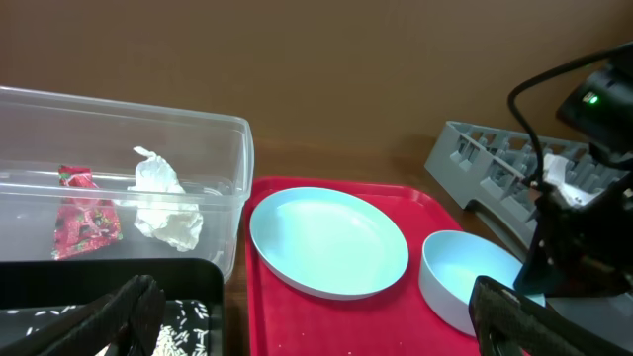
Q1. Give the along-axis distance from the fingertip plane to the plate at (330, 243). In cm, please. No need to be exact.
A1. 24 centimeters

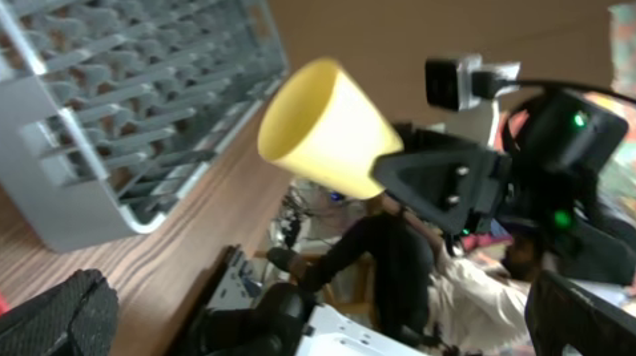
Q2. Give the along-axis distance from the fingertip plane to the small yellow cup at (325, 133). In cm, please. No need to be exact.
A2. 15 centimeters

